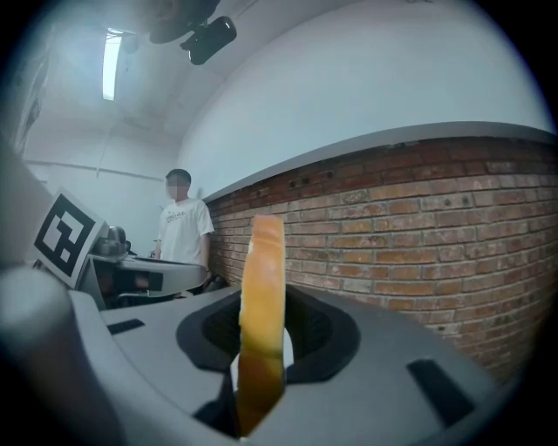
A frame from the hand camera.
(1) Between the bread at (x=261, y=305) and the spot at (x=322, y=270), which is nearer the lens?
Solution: The bread at (x=261, y=305) is closer to the camera.
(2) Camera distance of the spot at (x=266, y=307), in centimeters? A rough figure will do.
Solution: Approximately 7 centimeters.
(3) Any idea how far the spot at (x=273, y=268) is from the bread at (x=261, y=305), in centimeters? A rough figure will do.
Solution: My estimate is 2 centimeters.
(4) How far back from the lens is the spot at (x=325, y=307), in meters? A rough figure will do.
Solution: Approximately 0.06 meters.
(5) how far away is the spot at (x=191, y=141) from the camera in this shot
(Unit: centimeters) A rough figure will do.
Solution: Its depth is about 152 centimeters.
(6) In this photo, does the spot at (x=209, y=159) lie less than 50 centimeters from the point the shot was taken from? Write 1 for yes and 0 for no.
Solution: 0
